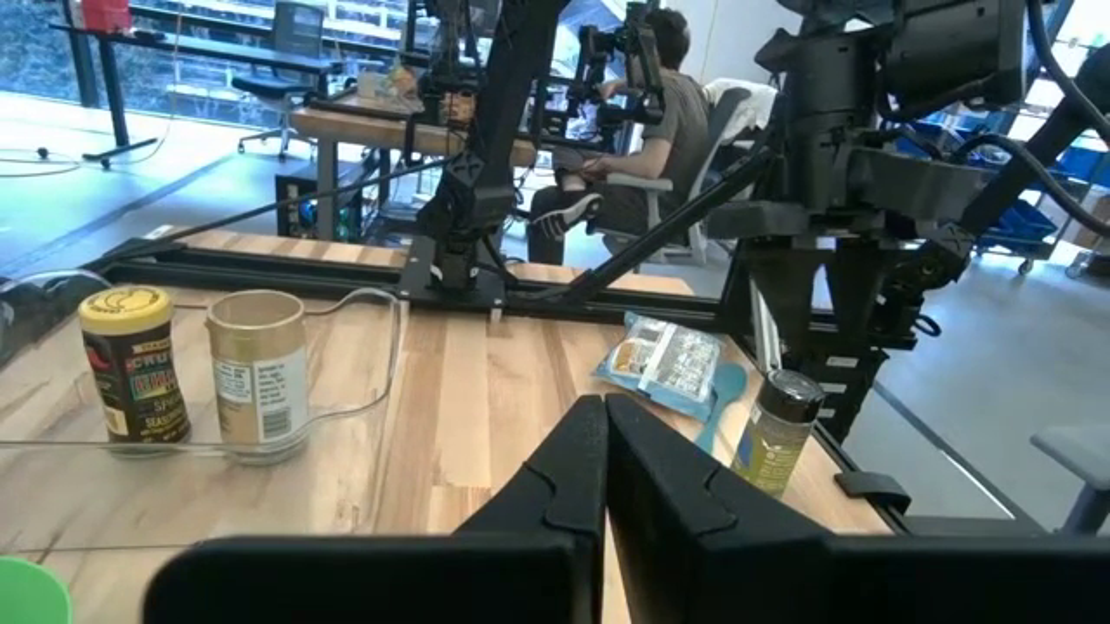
Question: The blue packet seen at (661, 364) is smaller than the dark cap seen at (791, 396) in real life: true or false?
Answer: False.

Question: If the dark cap seen at (791, 396) were laid flat and centered on top of the blue packet seen at (661, 364), would it overhang the edges?
Answer: No.

